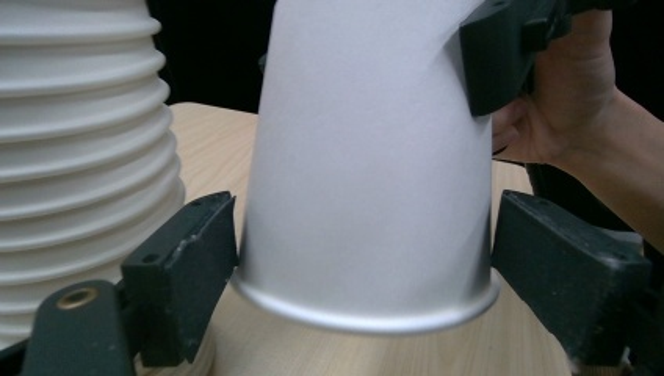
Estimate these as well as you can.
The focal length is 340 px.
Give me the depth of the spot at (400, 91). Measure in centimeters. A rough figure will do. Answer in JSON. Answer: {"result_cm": 7}
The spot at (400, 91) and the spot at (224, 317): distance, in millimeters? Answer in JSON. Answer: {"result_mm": 214}
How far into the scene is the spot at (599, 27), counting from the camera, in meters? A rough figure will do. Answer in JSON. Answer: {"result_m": 0.14}
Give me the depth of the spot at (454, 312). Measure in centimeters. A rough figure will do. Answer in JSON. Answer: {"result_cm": 8}
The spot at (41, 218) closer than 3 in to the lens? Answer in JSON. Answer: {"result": false}
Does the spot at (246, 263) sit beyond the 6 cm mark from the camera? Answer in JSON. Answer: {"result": true}
